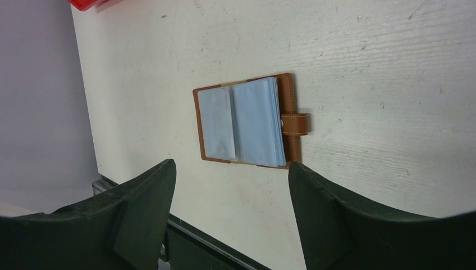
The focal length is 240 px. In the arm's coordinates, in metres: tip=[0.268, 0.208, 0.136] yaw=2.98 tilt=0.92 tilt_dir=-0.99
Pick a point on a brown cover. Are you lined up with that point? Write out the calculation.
Brown cover: pixel (294, 120)
Going straight down, the gripper lands at: (318, 129)
Offset right in the image ≈ -0.019 m
Offset up in the image ≈ 0.009 m
Image right, in the arm's axes = (cos(yaw), sin(yaw)) = (cos(2.98), sin(2.98)) = (-0.987, 0.161)
Image up, in the arm's axes = (-sin(yaw), cos(yaw)) = (-0.161, -0.987)
Move = offset right · image right + offset up · image up = -0.019 · (-0.987, 0.161) + 0.009 · (-0.161, -0.987) = (0.017, -0.012) m
Goal = tip + move = (0.268, 0.208) + (0.017, -0.012) = (0.285, 0.196) m
Length of the move = √(0.017² + (-0.012)²) = 0.021 m
Lined up (within 0.02 m)? 0.021 ≥ 0.02, so no
